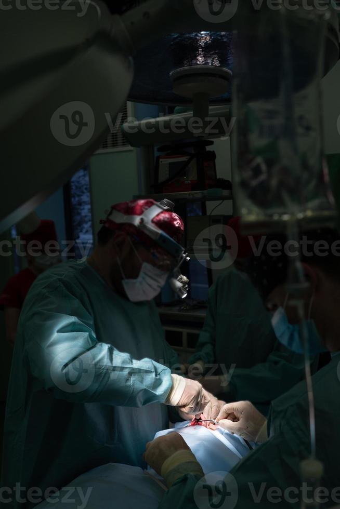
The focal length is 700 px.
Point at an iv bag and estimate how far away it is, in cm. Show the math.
Pixel: (280, 121)
Edge pixels: (277, 10), (282, 228)
Size in pixels = √((282 - 277)² + (228 - 10)²) = 218 px
Physical size ≈ 29.7 cm
Depth = focal length · physical size / size in pixels = 700 · 29.7 / 218 = 95.4 cm
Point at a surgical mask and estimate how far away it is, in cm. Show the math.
Pixel: (294, 333)
Edge pixels: (273, 316), (326, 351)
Size in pixels = √((326 - 273)² + (351 - 316)²) = 64 px
Physical size ≈ 13.3 cm
Depth = focal length · physical size / size in pixels = 700 · 13.3 / 64 = 145.5 cm
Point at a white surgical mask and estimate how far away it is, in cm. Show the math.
Pixel: (144, 282)
Edge pixels: (125, 293), (163, 270)
Size in pixels = √((163 - 125)² + (293 - 270)²) = 44 px
Physical size ≈ 11.4 cm
Depth = focal length · physical size / size in pixels = 700 · 11.4 / 44 = 181.4 cm
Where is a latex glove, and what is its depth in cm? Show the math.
Pixel: (244, 421)
Edge pixels: (221, 409), (267, 434)
Size in pixels = √((267 - 221)² + (434 - 409)²) = 52 px
Physical size ≈ 14.0 cm
Depth = focal length · physical size / size in pixels = 700 · 14.0 / 52 = 188.5 cm
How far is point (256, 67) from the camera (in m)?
0.969
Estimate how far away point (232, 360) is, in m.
2.515
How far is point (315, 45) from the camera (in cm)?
97.6
